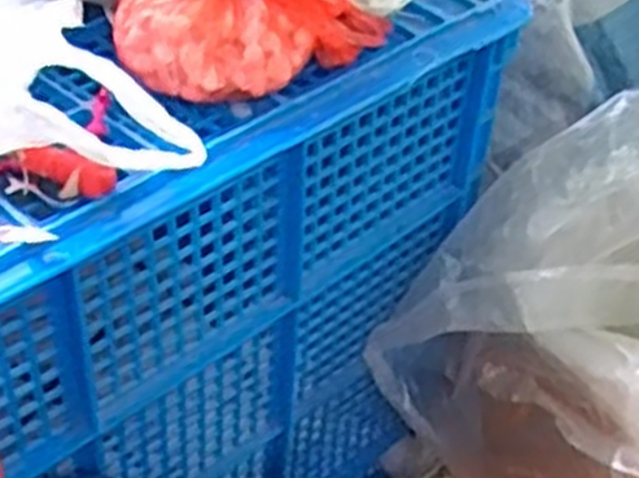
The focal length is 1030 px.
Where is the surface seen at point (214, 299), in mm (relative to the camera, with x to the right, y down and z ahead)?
(-68, 40, 670)

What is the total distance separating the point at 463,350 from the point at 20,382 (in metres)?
0.379

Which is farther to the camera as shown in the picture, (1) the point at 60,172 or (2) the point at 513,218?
(2) the point at 513,218

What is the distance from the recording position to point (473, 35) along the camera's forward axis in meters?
0.718

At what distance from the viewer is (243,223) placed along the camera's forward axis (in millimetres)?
653

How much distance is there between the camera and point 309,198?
2.256 feet

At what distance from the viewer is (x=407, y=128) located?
28.92 inches

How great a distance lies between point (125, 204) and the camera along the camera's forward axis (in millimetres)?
570

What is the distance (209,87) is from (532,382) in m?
0.340

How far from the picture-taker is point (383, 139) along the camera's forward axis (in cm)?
71.8

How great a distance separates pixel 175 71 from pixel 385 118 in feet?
0.539

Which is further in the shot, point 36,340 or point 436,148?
point 436,148

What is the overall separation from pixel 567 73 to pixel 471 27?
126mm

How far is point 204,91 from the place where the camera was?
618 millimetres

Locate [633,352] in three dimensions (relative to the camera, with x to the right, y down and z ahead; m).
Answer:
(0.227, 0.083, 0.769)

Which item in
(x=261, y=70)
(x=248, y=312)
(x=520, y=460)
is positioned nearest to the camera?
(x=261, y=70)

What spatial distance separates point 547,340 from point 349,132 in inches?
8.23

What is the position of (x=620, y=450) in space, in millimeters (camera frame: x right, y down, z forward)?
(210, 148, 740)

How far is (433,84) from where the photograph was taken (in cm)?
73.2

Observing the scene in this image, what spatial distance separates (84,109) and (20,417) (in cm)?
18.9

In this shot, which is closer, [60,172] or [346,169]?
[60,172]

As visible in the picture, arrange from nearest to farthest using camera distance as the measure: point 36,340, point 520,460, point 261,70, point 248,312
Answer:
point 36,340 → point 261,70 → point 248,312 → point 520,460

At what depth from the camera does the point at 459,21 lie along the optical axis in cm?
72.2
